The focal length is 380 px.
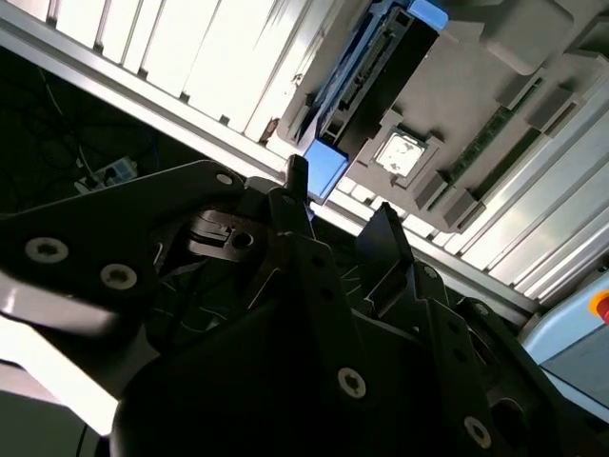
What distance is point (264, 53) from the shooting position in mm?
314

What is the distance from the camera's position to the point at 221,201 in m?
0.105

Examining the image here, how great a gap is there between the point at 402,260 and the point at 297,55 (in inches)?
9.69

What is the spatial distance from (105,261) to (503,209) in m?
0.389

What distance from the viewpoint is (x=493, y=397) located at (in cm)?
9.7

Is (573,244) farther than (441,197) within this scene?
Yes

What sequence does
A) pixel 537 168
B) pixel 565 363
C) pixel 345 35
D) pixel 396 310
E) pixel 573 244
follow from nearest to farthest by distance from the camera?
pixel 396 310 < pixel 345 35 < pixel 537 168 < pixel 573 244 < pixel 565 363

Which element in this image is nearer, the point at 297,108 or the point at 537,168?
the point at 297,108

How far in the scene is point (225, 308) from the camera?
1546 mm

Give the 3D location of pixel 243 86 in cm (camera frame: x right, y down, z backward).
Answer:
(-5.3, -12.3, -32.9)

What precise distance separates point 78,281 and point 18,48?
0.366m

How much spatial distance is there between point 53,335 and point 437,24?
16.7 cm

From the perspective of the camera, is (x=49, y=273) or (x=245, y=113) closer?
(x=49, y=273)

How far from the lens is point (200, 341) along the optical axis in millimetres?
69

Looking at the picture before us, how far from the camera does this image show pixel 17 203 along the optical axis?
52.60 inches

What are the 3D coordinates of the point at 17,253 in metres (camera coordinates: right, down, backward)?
(-0.047, 0.004, -0.061)

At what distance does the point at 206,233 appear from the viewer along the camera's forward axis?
106 millimetres

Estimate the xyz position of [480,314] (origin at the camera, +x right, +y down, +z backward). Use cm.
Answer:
(5.4, 2.7, -11.5)

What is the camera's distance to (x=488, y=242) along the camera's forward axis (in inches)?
15.54

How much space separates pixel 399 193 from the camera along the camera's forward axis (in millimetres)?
362

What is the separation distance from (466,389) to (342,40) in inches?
11.46

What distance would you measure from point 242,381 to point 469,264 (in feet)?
1.302

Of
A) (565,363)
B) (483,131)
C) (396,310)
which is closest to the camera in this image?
(396,310)
